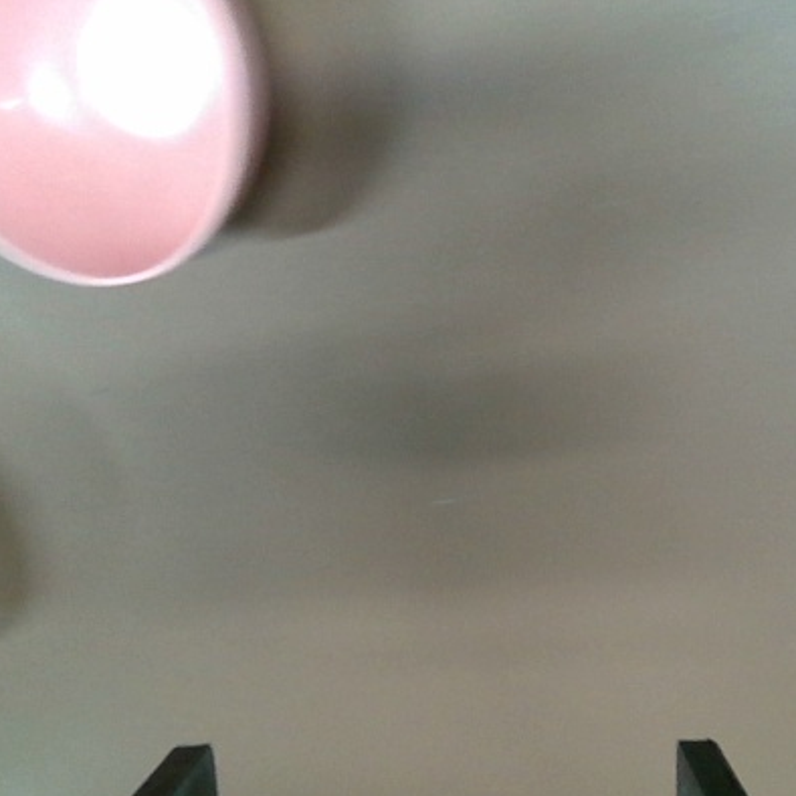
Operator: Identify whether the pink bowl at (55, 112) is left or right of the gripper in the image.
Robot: Left.
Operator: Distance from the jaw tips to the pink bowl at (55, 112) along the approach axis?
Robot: 16.2 centimeters.
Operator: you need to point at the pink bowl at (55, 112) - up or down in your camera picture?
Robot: Up.
